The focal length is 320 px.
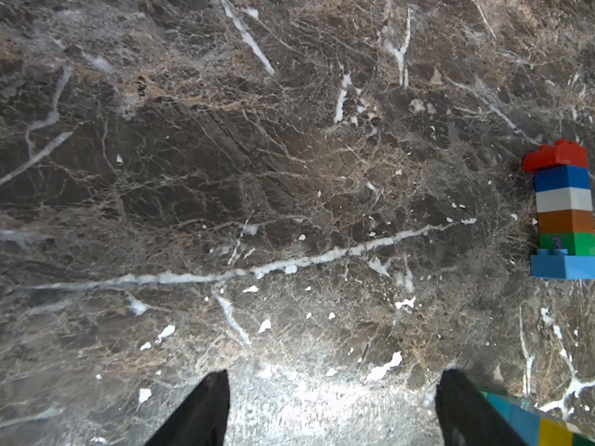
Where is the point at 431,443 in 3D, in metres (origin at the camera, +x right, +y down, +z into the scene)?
(0.100, 0.152, 0.234)

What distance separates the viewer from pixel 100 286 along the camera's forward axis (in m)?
0.18

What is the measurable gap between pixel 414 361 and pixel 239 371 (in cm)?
12.7

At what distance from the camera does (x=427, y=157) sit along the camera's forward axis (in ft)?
0.83

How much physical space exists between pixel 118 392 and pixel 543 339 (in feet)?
1.10

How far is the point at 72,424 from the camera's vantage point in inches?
6.78

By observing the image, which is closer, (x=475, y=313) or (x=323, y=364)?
(x=323, y=364)

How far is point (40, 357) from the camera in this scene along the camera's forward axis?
0.17 meters

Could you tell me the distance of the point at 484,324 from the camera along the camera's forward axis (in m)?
0.26

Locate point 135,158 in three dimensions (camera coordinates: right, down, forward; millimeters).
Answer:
(-91, -35, 189)

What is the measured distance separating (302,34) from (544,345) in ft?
1.08

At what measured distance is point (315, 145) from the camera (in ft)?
0.73

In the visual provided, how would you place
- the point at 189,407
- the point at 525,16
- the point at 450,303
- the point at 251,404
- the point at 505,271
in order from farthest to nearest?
the point at 525,16 > the point at 505,271 > the point at 450,303 > the point at 251,404 > the point at 189,407

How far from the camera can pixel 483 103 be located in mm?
279

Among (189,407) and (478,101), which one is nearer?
(189,407)

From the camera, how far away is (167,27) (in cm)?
19.8

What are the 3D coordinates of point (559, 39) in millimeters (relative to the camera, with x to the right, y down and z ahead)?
(302, -198, 326)

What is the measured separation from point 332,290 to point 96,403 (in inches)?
5.44

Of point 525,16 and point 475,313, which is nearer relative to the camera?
point 475,313

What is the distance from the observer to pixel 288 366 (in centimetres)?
20.6

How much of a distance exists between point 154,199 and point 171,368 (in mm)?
88

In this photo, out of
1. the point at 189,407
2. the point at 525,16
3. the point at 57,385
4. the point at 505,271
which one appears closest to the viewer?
the point at 189,407

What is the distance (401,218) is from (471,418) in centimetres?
17.9
